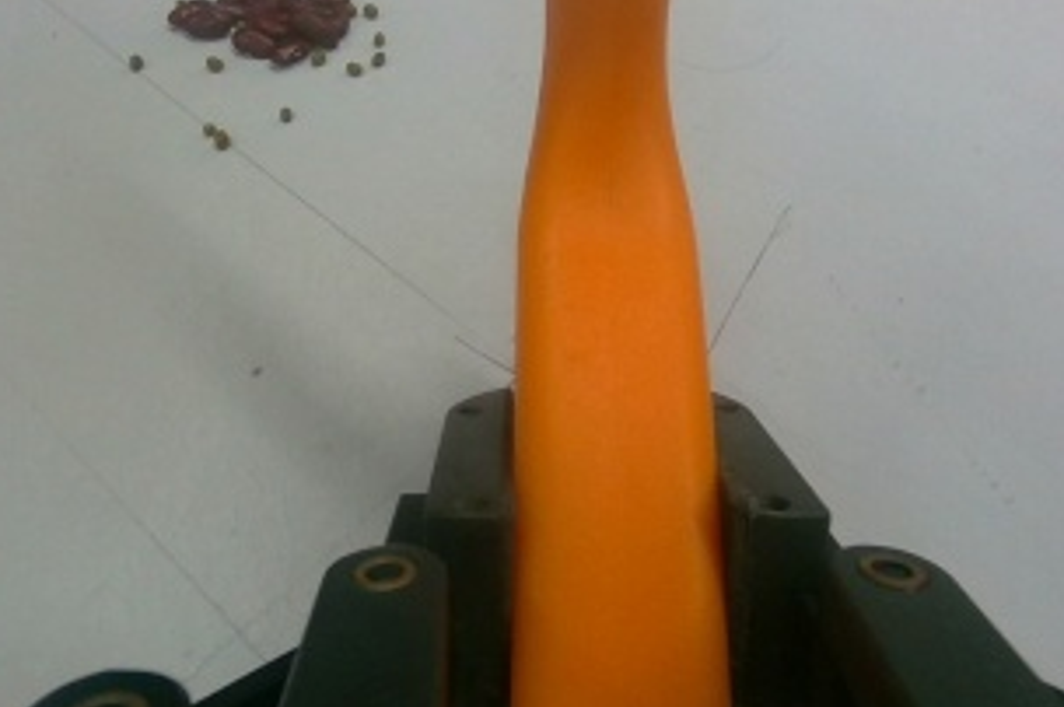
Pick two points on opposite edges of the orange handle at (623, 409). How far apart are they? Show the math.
Real size ~ 2.2 cm
Opposite edges: (519, 409), (708, 409)
Size in pixels = 708 - 519 = 189 px
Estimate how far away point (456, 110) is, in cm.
25.1
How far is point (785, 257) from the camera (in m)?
0.227
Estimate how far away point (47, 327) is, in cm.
20.0
